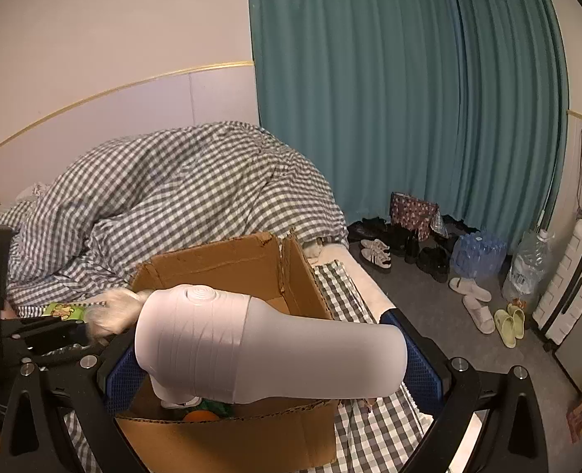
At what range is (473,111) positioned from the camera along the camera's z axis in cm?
142.5

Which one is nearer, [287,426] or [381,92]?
[287,426]

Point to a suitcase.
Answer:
(573, 288)

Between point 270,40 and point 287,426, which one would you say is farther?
point 270,40

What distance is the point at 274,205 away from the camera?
1.709ft

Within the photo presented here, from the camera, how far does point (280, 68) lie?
1.17 m

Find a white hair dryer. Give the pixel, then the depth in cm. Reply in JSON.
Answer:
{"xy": [271, 337], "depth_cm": 7.9}

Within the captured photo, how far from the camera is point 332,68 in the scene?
4.037 ft

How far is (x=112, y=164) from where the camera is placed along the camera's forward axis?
1.409 ft

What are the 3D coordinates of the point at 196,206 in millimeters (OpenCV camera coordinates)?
(-185, -59, 478)

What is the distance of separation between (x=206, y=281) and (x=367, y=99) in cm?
148.3

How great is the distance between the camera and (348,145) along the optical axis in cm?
151.9

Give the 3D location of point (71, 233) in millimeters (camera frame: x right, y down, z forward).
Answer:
(-490, -6, 417)

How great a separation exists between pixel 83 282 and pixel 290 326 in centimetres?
66.5

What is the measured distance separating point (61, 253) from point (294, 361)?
2.117 ft

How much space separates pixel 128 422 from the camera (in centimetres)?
14.3

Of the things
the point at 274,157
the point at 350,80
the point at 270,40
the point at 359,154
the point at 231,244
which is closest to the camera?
the point at 231,244

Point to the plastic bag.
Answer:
(114, 313)

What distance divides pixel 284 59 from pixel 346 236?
1.08 meters

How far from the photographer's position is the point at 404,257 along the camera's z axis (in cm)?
156.3
